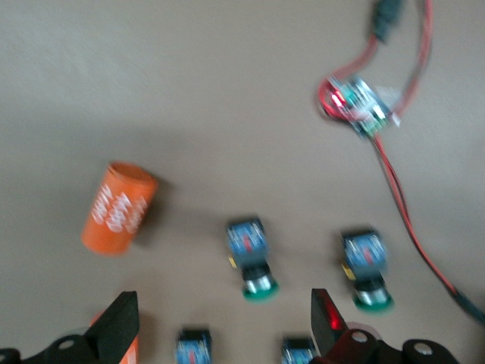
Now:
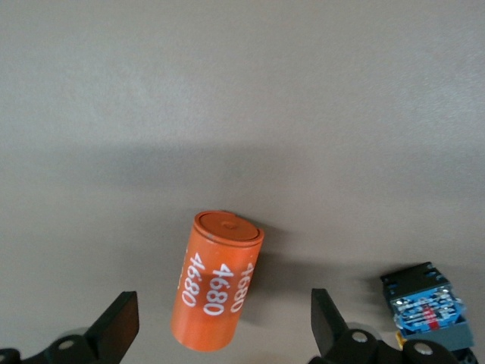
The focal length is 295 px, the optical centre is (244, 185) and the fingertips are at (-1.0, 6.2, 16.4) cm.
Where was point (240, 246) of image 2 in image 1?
[138, 183]
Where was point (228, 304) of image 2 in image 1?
[125, 224]
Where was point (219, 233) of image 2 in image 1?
[124, 173]
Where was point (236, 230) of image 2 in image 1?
[138, 174]
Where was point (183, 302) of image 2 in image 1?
[93, 217]
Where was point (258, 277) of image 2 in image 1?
[151, 215]
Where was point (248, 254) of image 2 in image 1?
[143, 190]
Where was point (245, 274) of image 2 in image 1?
[139, 205]
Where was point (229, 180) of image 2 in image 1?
[140, 144]
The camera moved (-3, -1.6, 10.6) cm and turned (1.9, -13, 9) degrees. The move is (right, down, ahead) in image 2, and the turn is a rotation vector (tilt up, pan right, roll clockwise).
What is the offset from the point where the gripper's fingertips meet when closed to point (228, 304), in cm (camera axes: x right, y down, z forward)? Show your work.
Same point in image 1: (125, 224)
Lens distortion: small
Without the rotation = (125, 224) rotated by (-1.9, 13, -9) degrees = (204, 244)
Shift in y = 244 - 304 = -60 px
Pixels from centre = 244 - 185 = 59 px
Depth = (focal length * move down - pixels from centre * move ahead) / shift = (295 * (-1.6) - 59 * 10.6) / (-60) = (-472 - 625.4) / (-60) = -1097.4 / (-60) = 18.3 cm
Right of the camera = (x - centre x) * depth / focal length = (228 - 244) * 18.3 / 295 = -1.0 cm
Down from the camera = (y - centre y) * depth / focal length = (304 - 185) * 18.3 / 295 = 7.4 cm
Offset = (right, down, depth) - fingertips = (-1.0, 7.4, 18.3) - (-1.0, 6.2, 16.4) = (0.0, 1.2, 1.9) cm
Between the fingers? no
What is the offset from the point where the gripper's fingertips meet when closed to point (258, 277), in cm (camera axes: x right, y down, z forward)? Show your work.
Same point in image 1: (151, 215)
Lens distortion: small
Without the rotation = (151, 215) rotated by (-1.9, 13, -9) degrees = (227, 232)
Shift in y = 232 - 277 = -45 px
Pixels from centre = 232 - 185 = 47 px
Depth = (focal length * move down - pixels from centre * move ahead) / shift = (295 * (-1.6) - 47 * 10.6) / (-45) = (-472 - 498.2) / (-45) = -970.2 / (-45) = 21.6 cm
Right of the camera = (x - centre x) * depth / focal length = (258 - 244) * 21.6 / 295 = 1.0 cm
Down from the camera = (y - centre y) * depth / focal length = (277 - 185) * 21.6 / 295 = 6.7 cm
Offset = (right, down, depth) - fingertips = (1.0, 6.7, 21.6) - (-1.0, 6.2, 16.4) = (2.0, 0.5, 5.2) cm
Between the fingers? no
